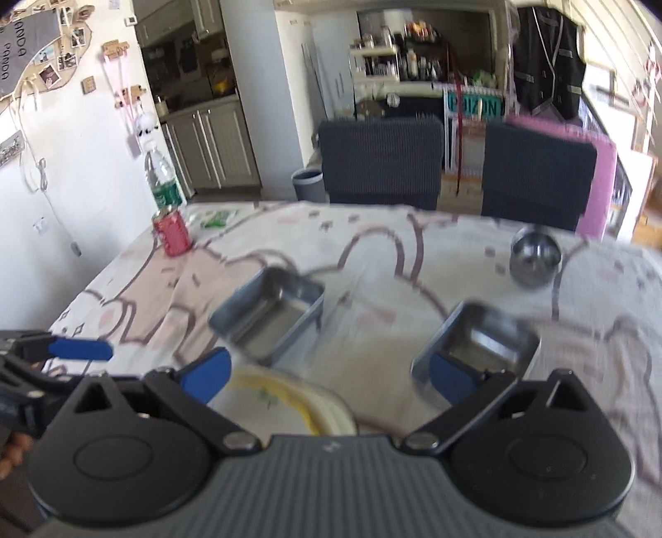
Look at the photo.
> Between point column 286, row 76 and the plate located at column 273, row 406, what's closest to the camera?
plate located at column 273, row 406
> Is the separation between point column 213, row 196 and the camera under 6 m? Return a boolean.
true
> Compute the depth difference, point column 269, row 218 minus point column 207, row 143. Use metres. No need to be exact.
-1.8
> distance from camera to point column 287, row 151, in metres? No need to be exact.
2.2
